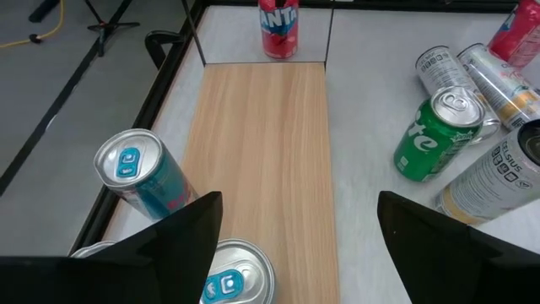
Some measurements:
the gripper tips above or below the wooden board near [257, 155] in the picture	below
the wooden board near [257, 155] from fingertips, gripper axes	3.0 cm to the left, 6.9 cm down, 24.2 cm forward
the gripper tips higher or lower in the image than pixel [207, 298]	higher
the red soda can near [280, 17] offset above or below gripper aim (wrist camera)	11.3 cm up
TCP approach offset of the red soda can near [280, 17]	38.2 cm
